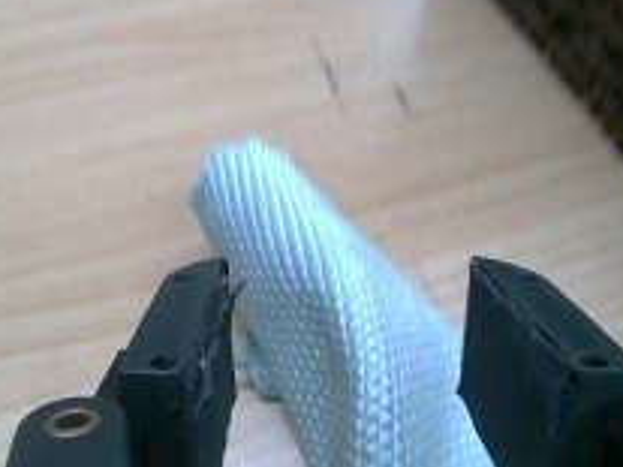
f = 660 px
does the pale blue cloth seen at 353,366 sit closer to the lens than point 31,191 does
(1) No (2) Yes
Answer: 2
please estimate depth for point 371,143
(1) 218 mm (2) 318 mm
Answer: 1
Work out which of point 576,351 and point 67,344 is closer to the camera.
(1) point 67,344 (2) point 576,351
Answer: 2
